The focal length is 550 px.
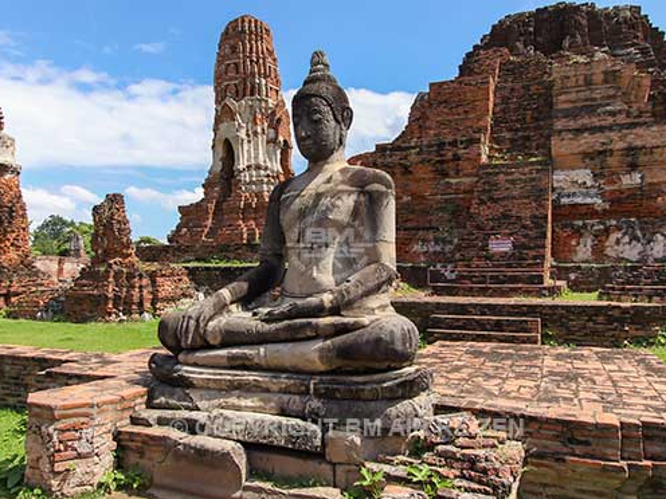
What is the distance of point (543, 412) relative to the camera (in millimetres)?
3541

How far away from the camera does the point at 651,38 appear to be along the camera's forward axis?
24.7m

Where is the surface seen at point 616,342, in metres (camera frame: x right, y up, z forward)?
(3.75, -1.23, 7.27)

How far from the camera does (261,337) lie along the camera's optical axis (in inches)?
148

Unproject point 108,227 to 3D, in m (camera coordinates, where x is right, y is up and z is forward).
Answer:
(-5.49, 0.54, 13.35)

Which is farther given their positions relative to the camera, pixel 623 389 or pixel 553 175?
pixel 553 175

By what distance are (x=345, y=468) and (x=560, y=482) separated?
1350 mm

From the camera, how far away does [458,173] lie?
498 inches

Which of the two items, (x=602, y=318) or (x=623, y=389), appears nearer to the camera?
(x=623, y=389)

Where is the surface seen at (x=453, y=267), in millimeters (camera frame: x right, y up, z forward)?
(2321, -349, 10600)

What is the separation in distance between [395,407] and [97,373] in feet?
9.82

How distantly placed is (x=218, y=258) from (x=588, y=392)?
17.8 metres

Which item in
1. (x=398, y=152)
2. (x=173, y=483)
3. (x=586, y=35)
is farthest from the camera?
(x=586, y=35)

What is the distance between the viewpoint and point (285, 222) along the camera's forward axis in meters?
4.30

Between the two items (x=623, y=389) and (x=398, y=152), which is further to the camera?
(x=398, y=152)

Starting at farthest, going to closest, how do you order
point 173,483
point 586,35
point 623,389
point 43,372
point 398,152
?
point 586,35 > point 398,152 > point 43,372 > point 623,389 > point 173,483

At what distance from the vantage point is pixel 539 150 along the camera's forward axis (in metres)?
13.7

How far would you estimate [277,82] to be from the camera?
24.7 metres

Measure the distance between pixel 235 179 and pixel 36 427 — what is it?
20.4 m

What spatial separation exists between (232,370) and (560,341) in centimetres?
522

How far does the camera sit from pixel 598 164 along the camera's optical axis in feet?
39.1

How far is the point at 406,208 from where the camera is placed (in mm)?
13285

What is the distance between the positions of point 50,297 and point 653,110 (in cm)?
1538
